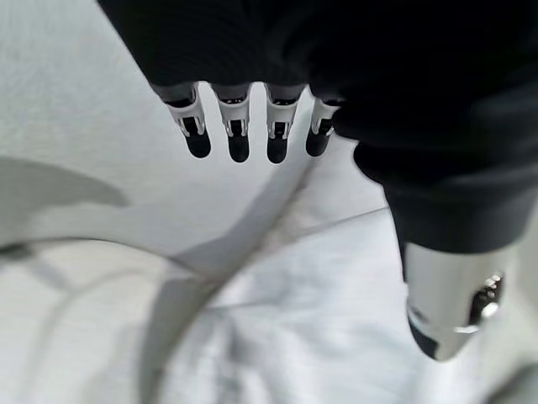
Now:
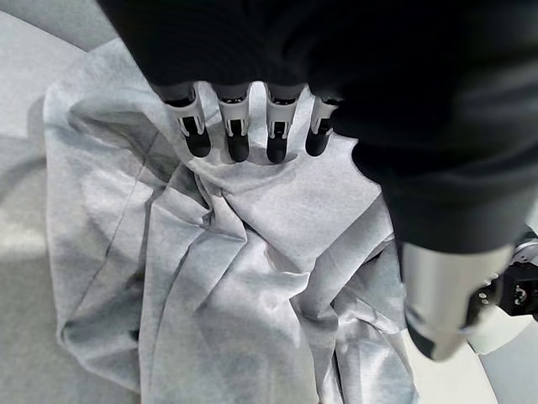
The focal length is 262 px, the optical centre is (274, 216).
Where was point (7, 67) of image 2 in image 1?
[111, 313]
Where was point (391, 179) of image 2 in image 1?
on the gripper
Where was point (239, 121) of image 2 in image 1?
on the gripper
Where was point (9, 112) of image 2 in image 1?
[108, 358]
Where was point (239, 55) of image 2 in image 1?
on the gripper
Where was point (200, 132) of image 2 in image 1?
on the gripper
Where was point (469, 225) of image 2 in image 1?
on the gripper
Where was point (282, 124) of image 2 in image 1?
on the gripper
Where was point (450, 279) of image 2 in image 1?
on the gripper
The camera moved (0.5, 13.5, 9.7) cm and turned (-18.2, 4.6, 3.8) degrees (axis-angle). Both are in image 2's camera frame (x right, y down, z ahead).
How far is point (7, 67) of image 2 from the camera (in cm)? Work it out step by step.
Match in image 1: (111, 313)
Lens distortion: small
Without the rotation = (111, 313) rotated by (18.2, -4.6, -3.8) degrees = (97, 239)
Shift in y = 239 − 67 = 172 px
Pixels from centre = 239 − 216 = 23 px
Depth = (focal length × move down − pixels from centre × move ahead) ÷ shift = (262 × 13.5 − 23 × 9.7) ÷ 172 = (3537 − 223.1) ÷ 172 = 3313.9 ÷ 172 = 19.3 cm
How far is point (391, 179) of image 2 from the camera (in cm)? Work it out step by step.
Match in image 1: it moves with the camera, so can't triangulate
Depth ≈ 6.1 cm
